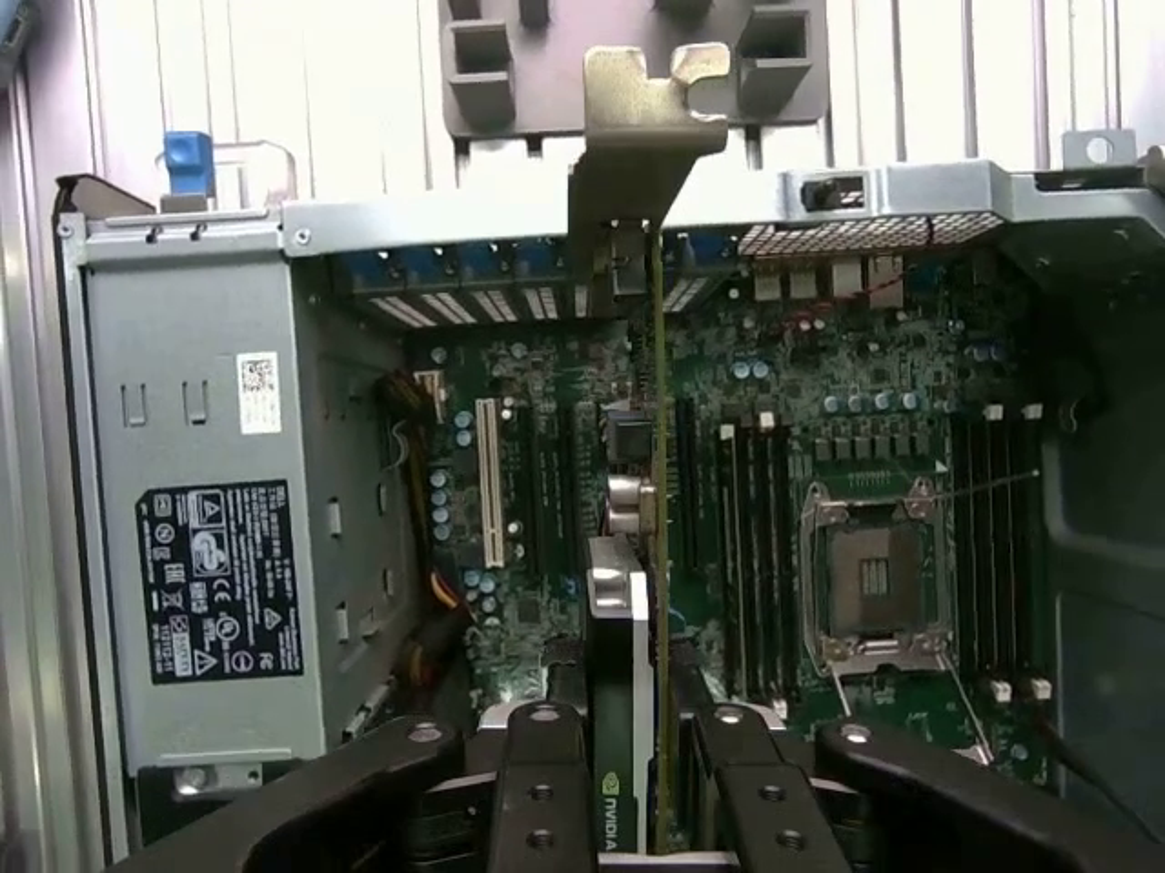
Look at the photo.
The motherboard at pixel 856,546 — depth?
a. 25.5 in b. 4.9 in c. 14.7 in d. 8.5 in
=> c
